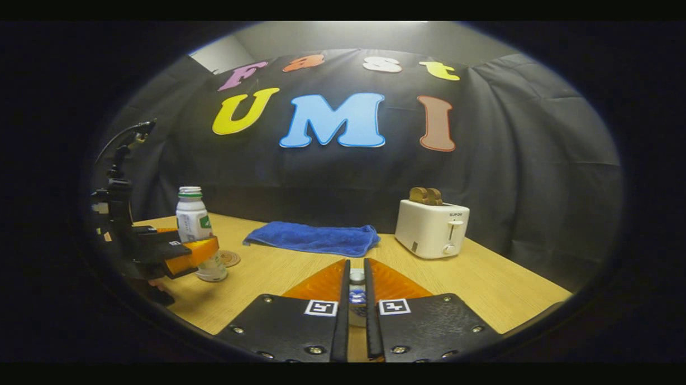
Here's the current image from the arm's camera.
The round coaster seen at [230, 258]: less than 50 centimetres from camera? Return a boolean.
True
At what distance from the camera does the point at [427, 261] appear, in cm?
35.2
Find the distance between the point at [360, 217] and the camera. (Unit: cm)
58.2
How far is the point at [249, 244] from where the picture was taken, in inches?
15.2
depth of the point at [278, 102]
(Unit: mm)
595
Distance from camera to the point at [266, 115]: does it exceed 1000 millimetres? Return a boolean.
False
